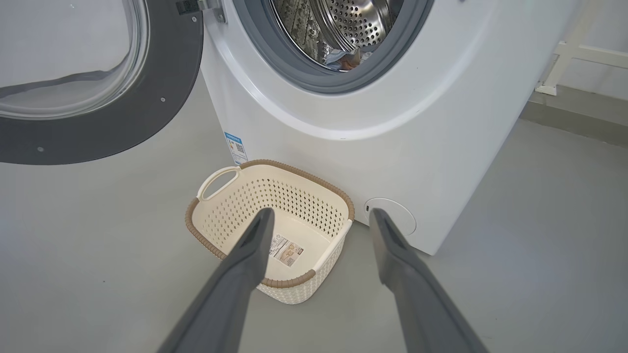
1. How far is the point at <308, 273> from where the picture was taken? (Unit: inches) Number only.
12.3
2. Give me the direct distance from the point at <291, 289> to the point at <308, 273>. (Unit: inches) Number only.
1.3
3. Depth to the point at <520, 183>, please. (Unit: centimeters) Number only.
61.8
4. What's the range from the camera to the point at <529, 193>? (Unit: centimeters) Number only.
59.0
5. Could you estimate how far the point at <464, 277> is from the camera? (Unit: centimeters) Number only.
44.5
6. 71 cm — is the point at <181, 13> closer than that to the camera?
Yep.
